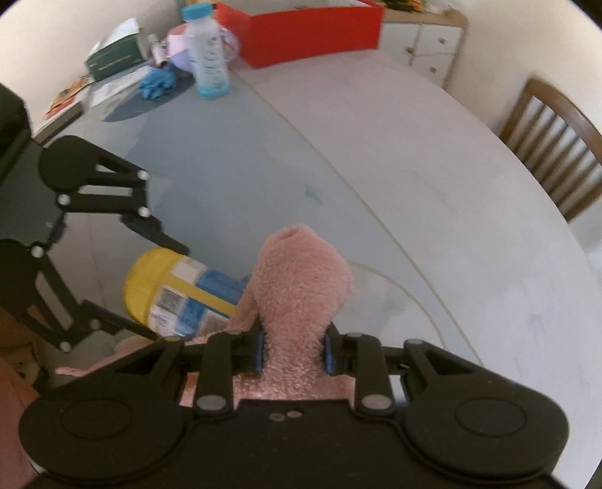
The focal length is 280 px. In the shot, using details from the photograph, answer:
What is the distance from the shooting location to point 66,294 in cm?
13.2

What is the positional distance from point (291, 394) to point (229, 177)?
256mm

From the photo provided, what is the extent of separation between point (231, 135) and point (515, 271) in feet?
1.265

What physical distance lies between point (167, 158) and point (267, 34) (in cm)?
26.4

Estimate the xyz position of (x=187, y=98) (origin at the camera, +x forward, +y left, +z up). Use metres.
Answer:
(0.367, 0.176, 0.254)

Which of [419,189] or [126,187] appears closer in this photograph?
[126,187]

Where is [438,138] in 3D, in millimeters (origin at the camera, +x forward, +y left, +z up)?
(334, -198, 170)

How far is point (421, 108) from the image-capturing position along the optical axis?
0.363 m

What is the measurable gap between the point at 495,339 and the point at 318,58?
0.514 meters

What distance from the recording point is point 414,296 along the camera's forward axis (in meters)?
0.244

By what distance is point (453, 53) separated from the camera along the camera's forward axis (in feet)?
2.388

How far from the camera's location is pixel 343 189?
292mm

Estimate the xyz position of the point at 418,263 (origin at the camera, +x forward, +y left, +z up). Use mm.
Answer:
(257, -118, -5)

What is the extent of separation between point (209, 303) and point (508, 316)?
289mm

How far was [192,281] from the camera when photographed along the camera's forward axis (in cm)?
17.5

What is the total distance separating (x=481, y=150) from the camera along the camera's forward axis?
0.330 m

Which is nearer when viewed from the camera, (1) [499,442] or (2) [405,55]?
(1) [499,442]

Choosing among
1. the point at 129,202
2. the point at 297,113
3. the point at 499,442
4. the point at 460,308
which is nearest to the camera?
the point at 499,442

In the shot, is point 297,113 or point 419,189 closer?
point 419,189

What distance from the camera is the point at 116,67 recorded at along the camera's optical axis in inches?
16.50

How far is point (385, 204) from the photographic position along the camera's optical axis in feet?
0.935

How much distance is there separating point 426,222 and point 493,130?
3.153 feet

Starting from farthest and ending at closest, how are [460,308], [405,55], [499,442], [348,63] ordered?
[405,55]
[348,63]
[460,308]
[499,442]
